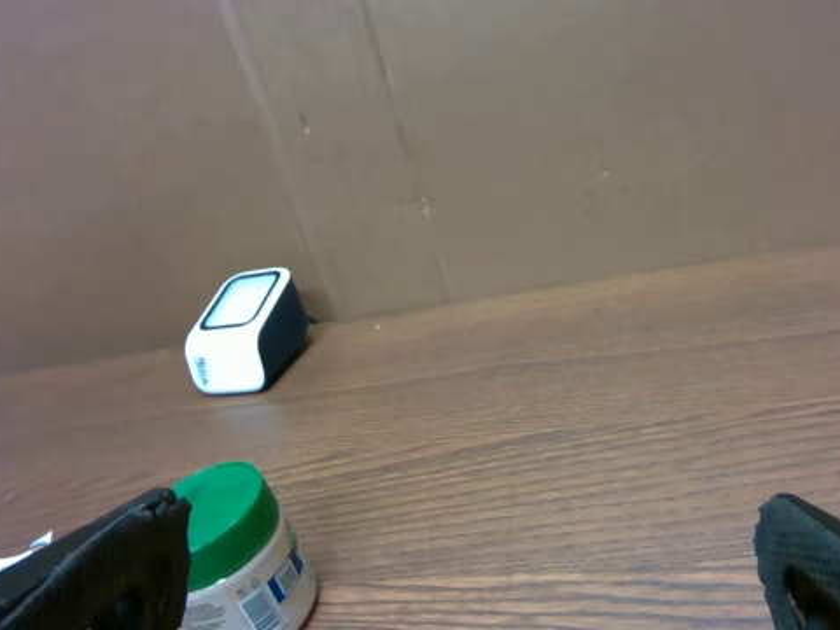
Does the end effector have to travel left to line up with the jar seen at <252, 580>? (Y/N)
Y.
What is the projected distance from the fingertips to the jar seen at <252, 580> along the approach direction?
Approx. 12 centimetres.
